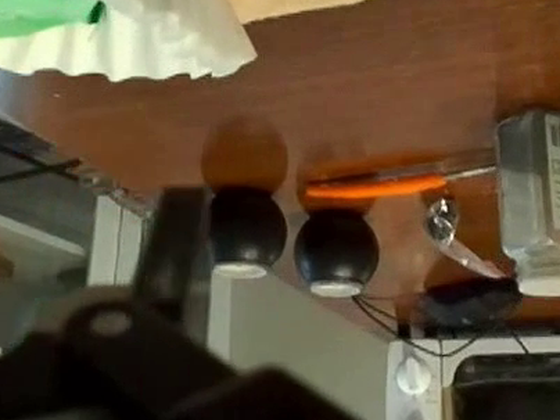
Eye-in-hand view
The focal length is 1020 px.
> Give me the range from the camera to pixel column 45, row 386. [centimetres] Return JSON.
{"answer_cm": 11.4}
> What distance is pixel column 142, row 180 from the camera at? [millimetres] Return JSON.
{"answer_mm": 755}
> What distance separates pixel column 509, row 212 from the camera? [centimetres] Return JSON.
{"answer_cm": 60.6}
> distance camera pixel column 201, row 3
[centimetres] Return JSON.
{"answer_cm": 36.7}
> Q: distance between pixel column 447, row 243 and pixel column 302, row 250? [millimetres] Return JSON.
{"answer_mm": 116}
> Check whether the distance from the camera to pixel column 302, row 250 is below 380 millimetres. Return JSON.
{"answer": false}
